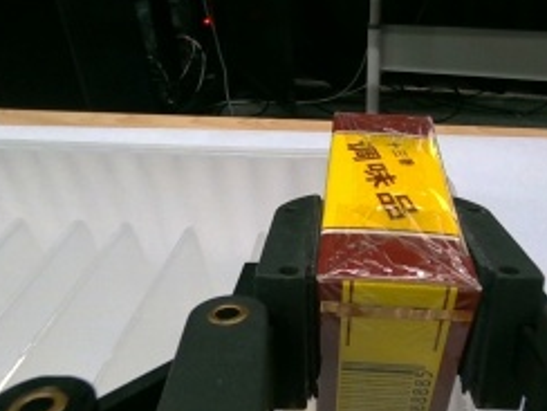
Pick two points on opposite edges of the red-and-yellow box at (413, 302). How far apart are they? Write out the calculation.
Physical size: about 2.4 cm
Opposite edges: (321, 301), (475, 303)
Size in pixels = sqrt((475 - 321)^2 + (303 - 301)^2) = 154 px
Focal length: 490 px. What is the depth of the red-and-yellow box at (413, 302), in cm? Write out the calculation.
Depth = focal length * physical size / size in pixels = 490 * 2.4 / 154 = 7.6 cm
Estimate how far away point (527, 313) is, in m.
0.075
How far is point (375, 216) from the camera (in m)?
0.088
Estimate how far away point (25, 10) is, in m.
1.267
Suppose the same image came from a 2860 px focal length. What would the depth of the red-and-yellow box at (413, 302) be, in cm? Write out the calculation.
Depth = focal length * physical size / size in pixels = 2860 * 2.4 / 154 = 44.6 cm
